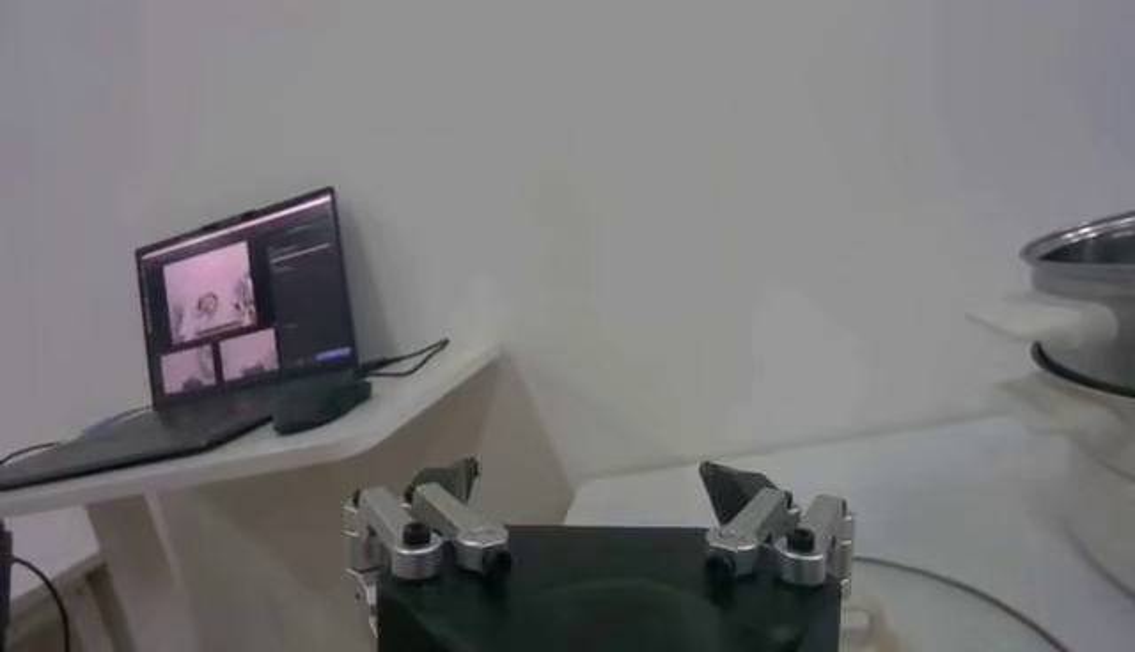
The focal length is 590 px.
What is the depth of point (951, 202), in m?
0.635
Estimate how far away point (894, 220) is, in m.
0.650
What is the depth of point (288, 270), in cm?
77.5
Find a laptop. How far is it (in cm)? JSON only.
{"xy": [242, 282], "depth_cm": 79.4}
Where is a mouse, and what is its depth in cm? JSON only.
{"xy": [316, 399], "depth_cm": 50.9}
